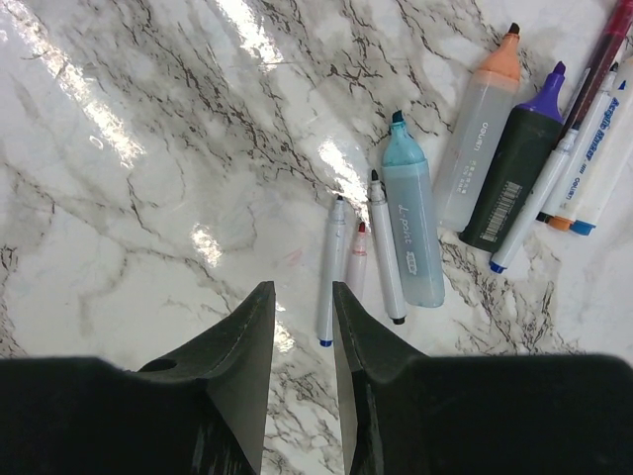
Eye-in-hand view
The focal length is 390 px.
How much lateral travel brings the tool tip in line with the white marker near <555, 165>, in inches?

right 5.0 in

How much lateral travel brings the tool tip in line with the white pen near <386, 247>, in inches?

right 1.7 in

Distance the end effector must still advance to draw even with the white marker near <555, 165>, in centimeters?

7.4 cm

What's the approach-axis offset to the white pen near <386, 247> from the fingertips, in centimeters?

4.9 cm

